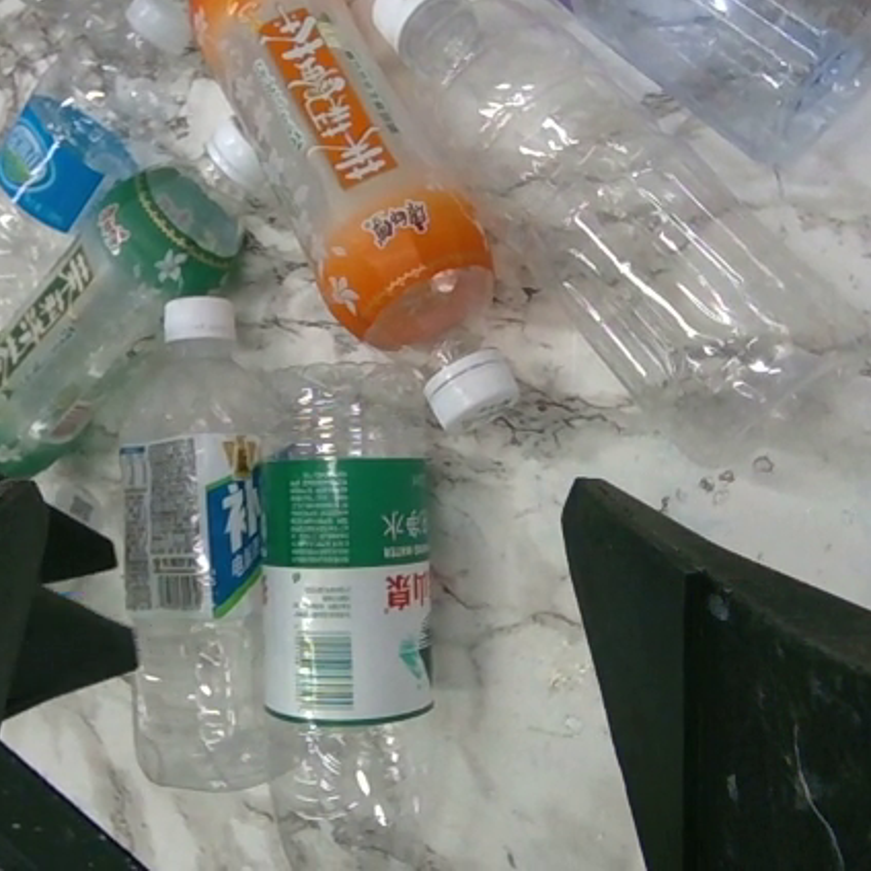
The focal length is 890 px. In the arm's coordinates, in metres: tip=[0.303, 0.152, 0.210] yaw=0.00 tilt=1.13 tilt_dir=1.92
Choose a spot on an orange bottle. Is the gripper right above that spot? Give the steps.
Orange bottle: pixel (389, 233)
Spot straight below the gripper: (645, 502)
Gap right in the picture: about -0.062 m
Gap up in the picture: about 0.091 m
Picture right, in the arm's axes = (cos(yaw), sin(yaw)) = (cos(0.00), sin(0.00)) = (1.000, 0.000)
Picture up, in the arm's axes = (-sin(yaw), cos(yaw)) = (0.000, 1.000)
Move = gap right * picture right + gap up * picture up = -0.062 * (1.000, 0.000) + 0.091 * (0.000, 1.000) = (-0.062, 0.091) m
Target = tip + move = (0.303, 0.152) + (-0.062, 0.091) = (0.241, 0.243) m
Distance to move = sqrt((-0.062)^2 + 0.091^2) = 0.110 m
Lined up (within 0.02 m)? 0.110 >= 0.02, so no
